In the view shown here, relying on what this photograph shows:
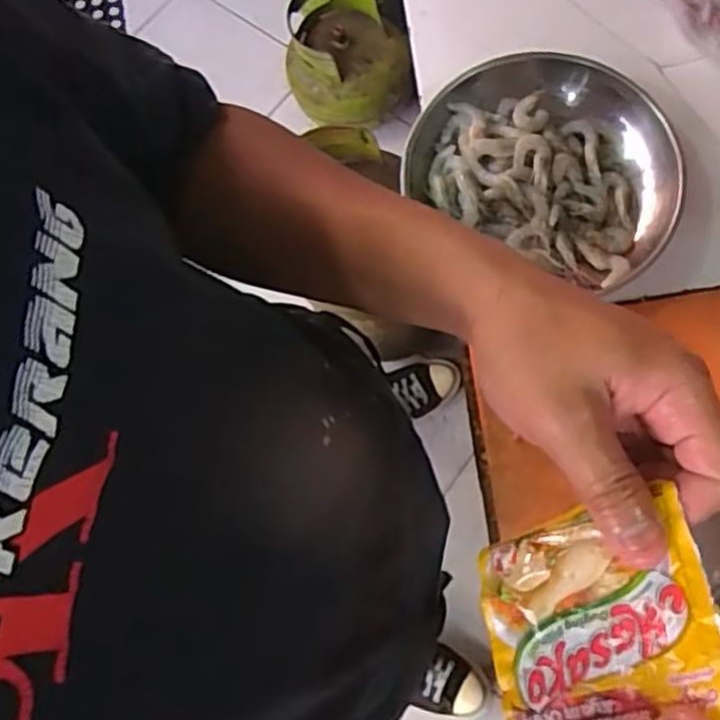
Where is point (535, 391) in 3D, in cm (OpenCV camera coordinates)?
(6.4, 1.1, 25.8)

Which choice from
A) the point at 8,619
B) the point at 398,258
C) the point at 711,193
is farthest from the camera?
the point at 711,193

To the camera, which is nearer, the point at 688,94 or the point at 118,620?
the point at 118,620

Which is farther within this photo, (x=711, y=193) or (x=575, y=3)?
(x=575, y=3)

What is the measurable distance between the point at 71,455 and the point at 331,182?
18.2 cm

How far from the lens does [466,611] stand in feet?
4.511

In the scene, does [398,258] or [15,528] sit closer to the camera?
[15,528]

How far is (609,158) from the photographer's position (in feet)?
2.135

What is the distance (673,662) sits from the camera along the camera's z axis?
24.8 centimetres

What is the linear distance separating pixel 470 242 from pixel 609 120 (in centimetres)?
43.8

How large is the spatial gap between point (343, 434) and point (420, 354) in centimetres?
110.9

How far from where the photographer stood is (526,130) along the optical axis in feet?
2.113

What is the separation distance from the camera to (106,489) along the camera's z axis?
0.257 meters

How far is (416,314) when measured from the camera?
0.332m

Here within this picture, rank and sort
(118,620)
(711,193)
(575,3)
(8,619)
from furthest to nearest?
(575,3) > (711,193) > (118,620) > (8,619)

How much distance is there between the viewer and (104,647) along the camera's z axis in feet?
0.833

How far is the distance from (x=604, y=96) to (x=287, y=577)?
52.5cm

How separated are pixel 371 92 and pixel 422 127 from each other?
0.913m

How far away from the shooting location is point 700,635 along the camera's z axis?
0.244 metres

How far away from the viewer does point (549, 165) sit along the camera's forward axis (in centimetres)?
63.1

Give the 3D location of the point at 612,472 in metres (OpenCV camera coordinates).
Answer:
(0.092, 0.040, 0.256)

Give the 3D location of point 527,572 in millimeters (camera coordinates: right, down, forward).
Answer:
(66, 80, 285)

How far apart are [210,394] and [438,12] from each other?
606 mm
